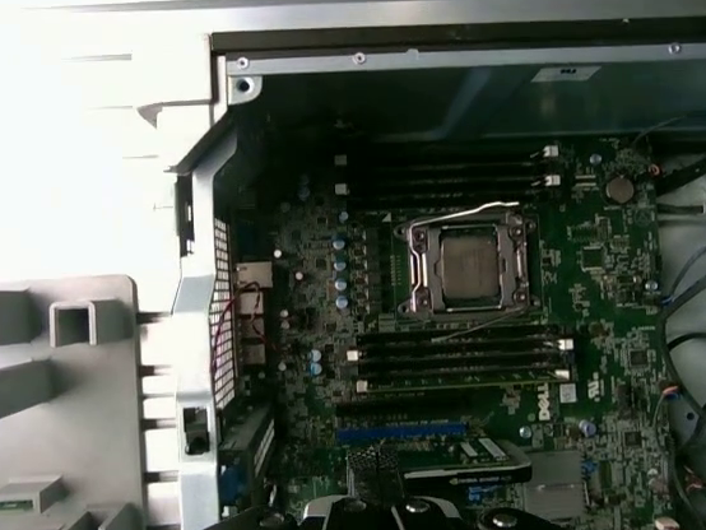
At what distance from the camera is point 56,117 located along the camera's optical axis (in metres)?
0.380

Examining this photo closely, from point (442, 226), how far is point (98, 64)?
28.8cm

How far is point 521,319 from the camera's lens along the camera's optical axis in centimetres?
36.5

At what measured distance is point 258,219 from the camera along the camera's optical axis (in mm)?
360

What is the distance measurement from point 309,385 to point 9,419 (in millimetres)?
223

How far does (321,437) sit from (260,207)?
16.9 centimetres

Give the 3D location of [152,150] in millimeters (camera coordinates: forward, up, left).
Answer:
(381, 86, 152)

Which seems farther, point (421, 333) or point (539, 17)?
point (539, 17)

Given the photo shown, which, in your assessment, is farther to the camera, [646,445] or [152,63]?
[646,445]

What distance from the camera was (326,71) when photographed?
217 mm

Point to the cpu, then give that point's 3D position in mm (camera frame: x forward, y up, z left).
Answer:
(470,268), at (358, -2, -83)

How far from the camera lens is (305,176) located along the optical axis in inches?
14.16

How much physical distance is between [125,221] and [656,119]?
1.259 feet

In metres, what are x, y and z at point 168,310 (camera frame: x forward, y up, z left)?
(0.376, -0.034, 0.138)

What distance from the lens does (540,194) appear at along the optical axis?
1.199 feet

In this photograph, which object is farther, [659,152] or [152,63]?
[659,152]

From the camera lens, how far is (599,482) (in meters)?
0.362

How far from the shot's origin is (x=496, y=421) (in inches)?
14.22
